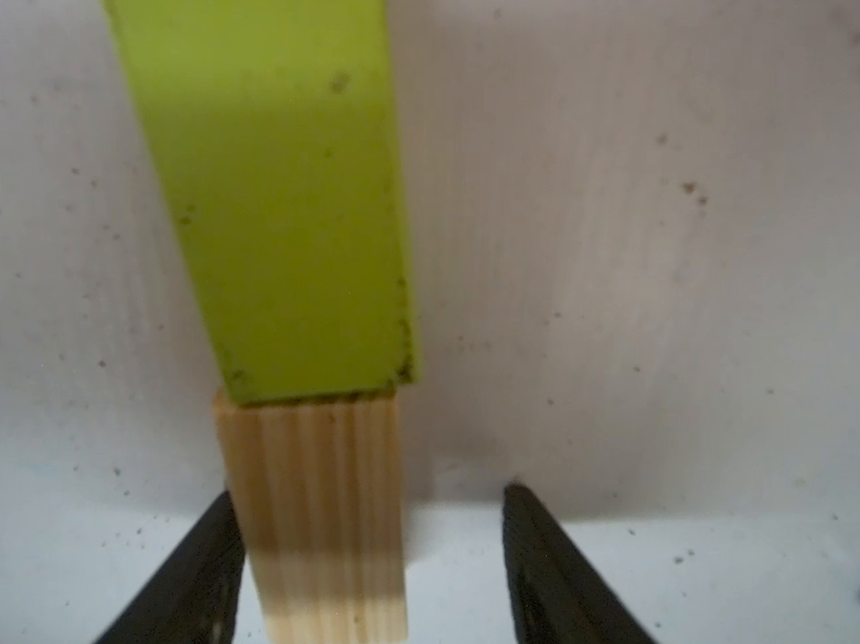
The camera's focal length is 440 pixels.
Question: From the wrist camera view, how far is the wooden block near [314, 453] from the fingertips?
Answer: About 3.5 cm straight-line.

